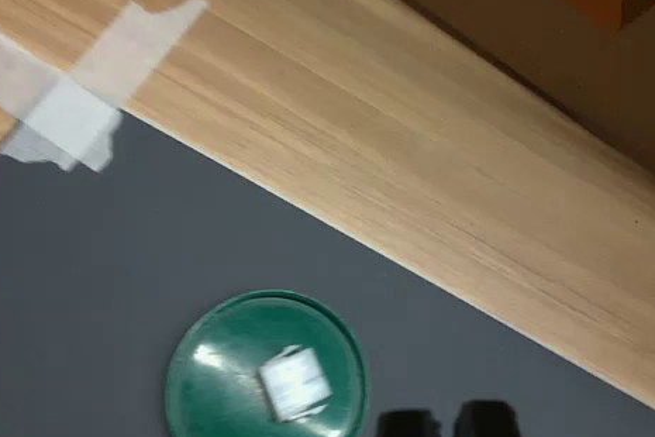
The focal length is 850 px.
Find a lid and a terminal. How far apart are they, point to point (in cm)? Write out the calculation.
Lid: pixel (210, 403), depth ~ 38.2 cm
Terminal: pixel (293, 385), depth ~ 38.7 cm
Difference in the image plane ~ 3.6 cm
Depth difference = 38.7 - 38.2 = 0.5 cm
Total distance = sqrt(difference in the image plane**2 + depth difference**2) = sqrt(3.6**2 + 0.5**2) = 3.6 cm
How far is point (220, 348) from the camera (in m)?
0.392
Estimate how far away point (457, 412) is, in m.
0.416
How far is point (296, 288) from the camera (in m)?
0.418
